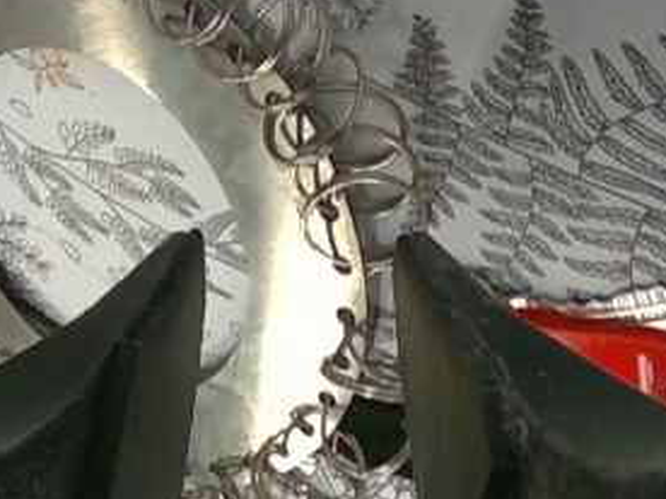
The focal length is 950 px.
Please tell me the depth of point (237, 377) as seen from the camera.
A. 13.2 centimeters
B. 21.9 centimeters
B
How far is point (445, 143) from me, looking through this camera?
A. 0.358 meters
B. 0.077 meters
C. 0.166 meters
C
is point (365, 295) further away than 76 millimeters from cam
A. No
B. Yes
B
